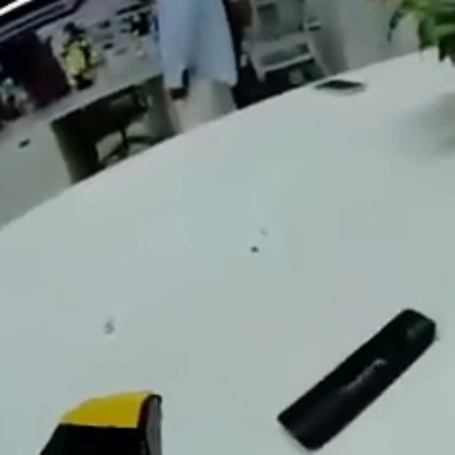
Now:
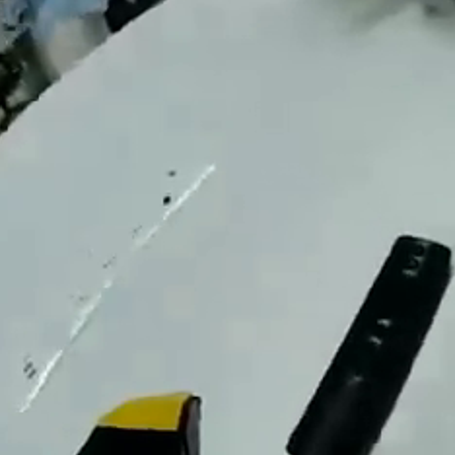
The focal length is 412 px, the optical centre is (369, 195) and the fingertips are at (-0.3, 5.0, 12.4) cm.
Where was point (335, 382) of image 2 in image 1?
[330, 386]
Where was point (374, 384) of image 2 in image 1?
[355, 396]
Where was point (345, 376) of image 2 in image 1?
[339, 385]
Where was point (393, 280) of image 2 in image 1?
[393, 334]
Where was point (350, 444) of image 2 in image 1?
[327, 429]
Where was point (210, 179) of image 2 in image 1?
[276, 243]
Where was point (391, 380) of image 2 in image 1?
[366, 397]
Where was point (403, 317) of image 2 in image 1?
[390, 360]
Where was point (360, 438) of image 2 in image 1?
[334, 427]
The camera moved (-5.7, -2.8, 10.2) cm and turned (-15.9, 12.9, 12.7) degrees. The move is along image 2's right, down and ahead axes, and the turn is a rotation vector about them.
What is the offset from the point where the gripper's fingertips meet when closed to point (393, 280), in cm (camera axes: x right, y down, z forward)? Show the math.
Same point in image 1: (393, 334)
Lens distortion: small
Corrected for the turn = (393, 334) rotated by (15.9, -12.9, -12.7) degrees = (317, 218)
Parallax in x = 317 - 393 = -76 px
Pixels from centre = 317 - 369 = -52 px
Depth = (focal length * move right - pixels from centre * move ahead) / parallax = (412 * (-5.7) - (-52) * 10.2) / (-76) = (-2348.4 - (-530.4)) / (-76) = -1818 / (-76) = 23.9 cm
Right of the camera ≈ 1.4 cm
Down from the camera ≈ 5.1 cm
Offset = (right, down, depth) - fingertips = (1.4, 5.1, 23.9) - (-0.3, 5.0, 12.4) = (1.7, 0.1, 11.5) cm
Between the fingers? no
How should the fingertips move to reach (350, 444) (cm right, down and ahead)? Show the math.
Same point in image 1: (327, 429)
Lens distortion: noticeable, but triangulation still works here
Corrected for the turn = (327, 429) rotated by (15.9, -12.9, -12.7) degrees = (277, 314)
Parallax in y = 314 - 444 = -130 px
Pixels from centre = 314 - 195 = 119 px
Depth = (focal length * move down - pixels from centre * move ahead) / parallax = (412 * (-2.8) - 119 * 10.2) / (-130) = (-1153.6 - 1213.8) / (-130) = -2367.4 / (-130) = 18.2 cm
Right of the camera ≈ -0.9 cm
Down from the camera ≈ 12.7 cm
Offset = (right, down, depth) - fingertips = (-0.9, 12.7, 18.2) - (-0.3, 5.0, 12.4) = (-0.6, 7.7, 5.8) cm
Between the fingers? no
